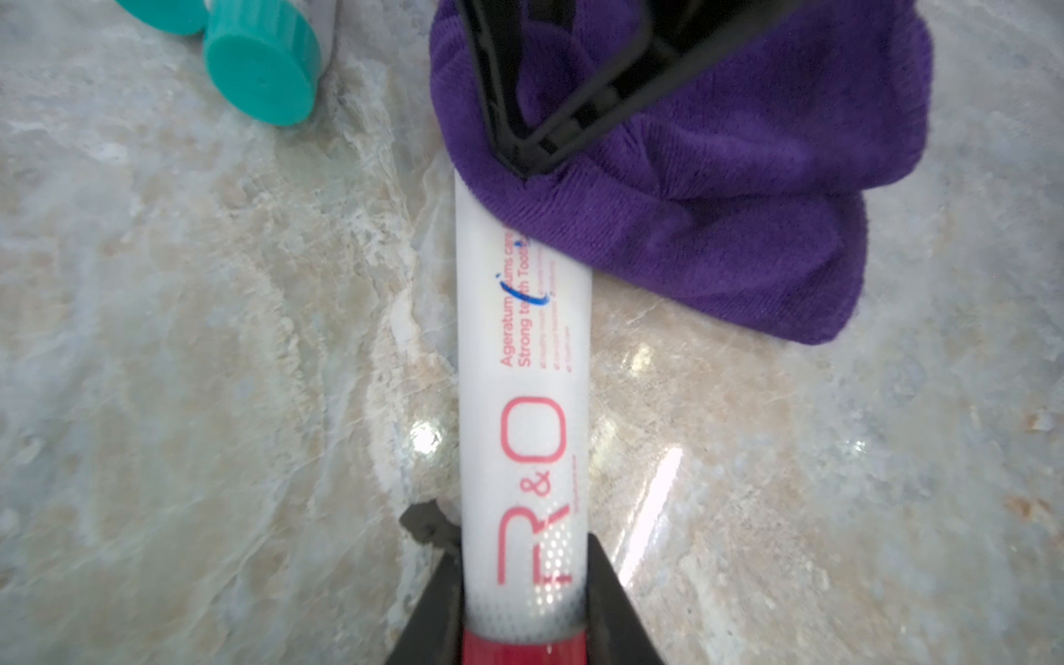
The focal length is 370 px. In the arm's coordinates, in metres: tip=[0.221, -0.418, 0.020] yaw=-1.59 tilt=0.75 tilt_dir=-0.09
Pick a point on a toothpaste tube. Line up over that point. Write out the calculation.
Toothpaste tube: at (524, 374)
Where the gripper would land: (527, 544)
Gap right in the picture ≈ -0.002 m
Gap up in the picture ≈ 0.038 m
Picture right, in the arm's axes = (cos(yaw), sin(yaw)) = (cos(-1.59), sin(-1.59)) = (-0.019, -1.000)
Picture up, in the arm's axes = (-sin(yaw), cos(yaw)) = (1.000, -0.019)
Move = gap right × picture right + gap up × picture up = -0.002 × (-0.019, -1.000) + 0.038 × (1.000, -0.019) = (0.038, 0.001) m
Goal = tip + move = (0.221, -0.418) + (0.038, 0.001) = (0.259, -0.417) m
Distance to move = √(0.038² + 0.001²) = 0.038 m
Lined up to begin with (within 0.02 m)? 0.038 ≥ 0.02, so no
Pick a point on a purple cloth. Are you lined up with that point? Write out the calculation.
Purple cloth: at (719, 201)
Where the gripper would land: (527, 544)
Gap right in the picture ≈ 0.057 m
Gap up in the picture ≈ 0.088 m
Picture right, in the arm's axes = (cos(yaw), sin(yaw)) = (cos(-1.59), sin(-1.59)) = (-0.019, -1.000)
Picture up, in the arm's axes = (-sin(yaw), cos(yaw)) = (1.000, -0.019)
Move = gap right × picture right + gap up × picture up = 0.057 × (-0.019, -1.000) + 0.088 × (1.000, -0.019) = (0.087, -0.059) m
Goal = tip + move = (0.221, -0.418) + (0.087, -0.059) = (0.308, -0.477) m
Distance to move = √(0.087² + (-0.059)²) = 0.105 m
Lined up (within 0.02 m)? 0.105 ≥ 0.02, so no
